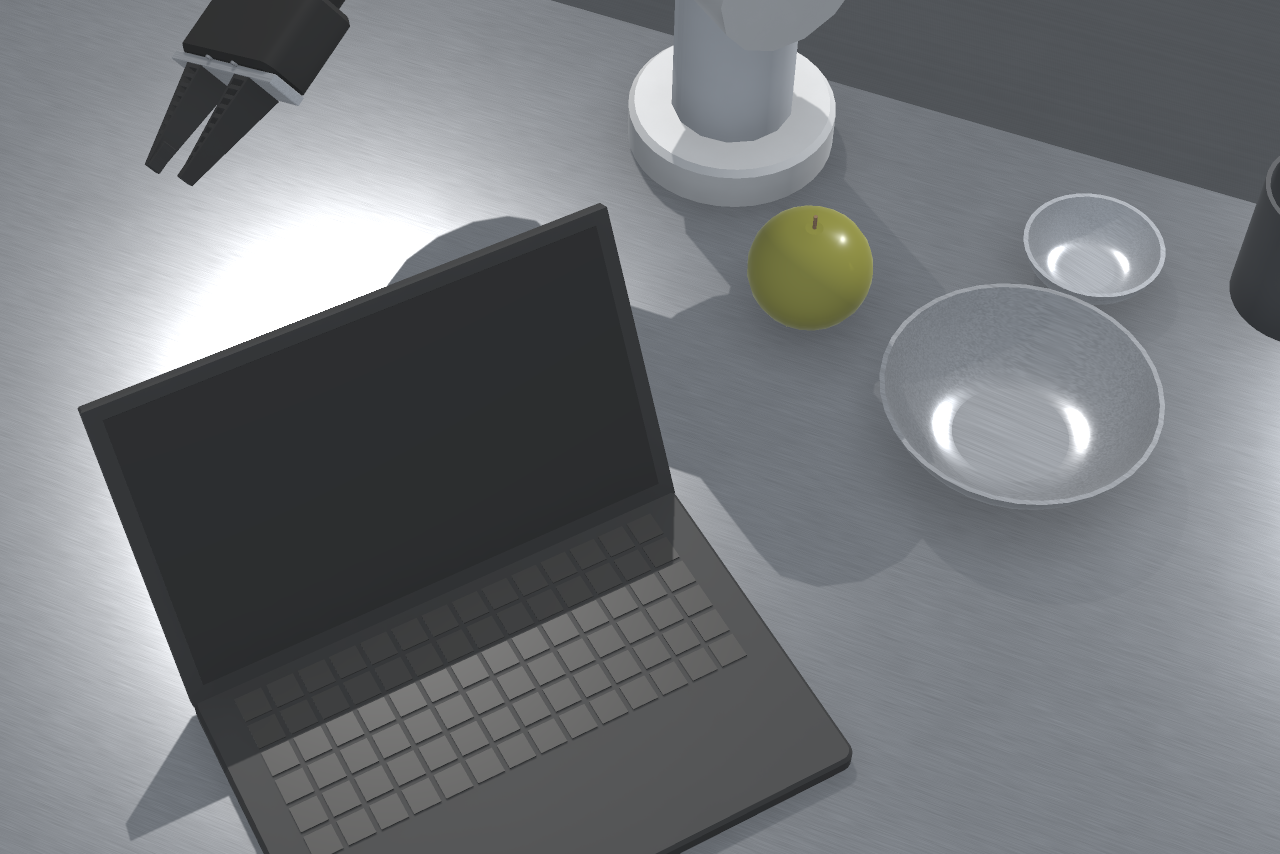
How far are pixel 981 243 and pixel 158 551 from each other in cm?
58.7

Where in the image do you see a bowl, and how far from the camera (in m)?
[1021, 396], 1.306 m

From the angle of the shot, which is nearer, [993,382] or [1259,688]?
[1259,688]

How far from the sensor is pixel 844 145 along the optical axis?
4.743ft

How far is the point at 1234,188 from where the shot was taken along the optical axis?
1857mm

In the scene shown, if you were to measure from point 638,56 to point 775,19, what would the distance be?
0.22 metres

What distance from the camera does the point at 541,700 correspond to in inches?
45.59

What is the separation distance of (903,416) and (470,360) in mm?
278

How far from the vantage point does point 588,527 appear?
1230mm

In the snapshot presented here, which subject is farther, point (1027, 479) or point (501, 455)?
point (1027, 479)

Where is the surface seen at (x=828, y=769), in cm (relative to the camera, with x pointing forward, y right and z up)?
(113.6, 10.2, -18.6)

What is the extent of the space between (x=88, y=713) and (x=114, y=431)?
0.18 m

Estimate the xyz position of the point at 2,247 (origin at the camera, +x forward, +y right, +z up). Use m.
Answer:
(1.377, -0.419, 0.118)

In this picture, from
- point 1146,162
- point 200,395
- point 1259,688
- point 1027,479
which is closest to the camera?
point 200,395

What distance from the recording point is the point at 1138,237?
137.4 cm

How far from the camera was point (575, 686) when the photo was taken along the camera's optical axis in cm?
116.5

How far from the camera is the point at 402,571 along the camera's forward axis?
1.18 m

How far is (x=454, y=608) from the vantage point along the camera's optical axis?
1.20 m
